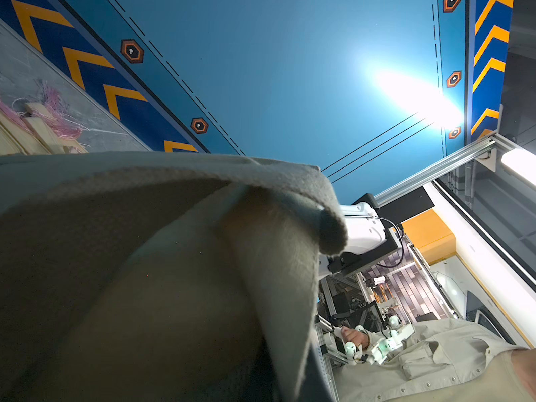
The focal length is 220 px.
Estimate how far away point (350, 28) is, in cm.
52.7
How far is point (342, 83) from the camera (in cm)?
60.6
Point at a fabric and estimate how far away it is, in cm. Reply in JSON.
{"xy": [449, 352], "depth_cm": 77.8}
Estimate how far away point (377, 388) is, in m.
0.83
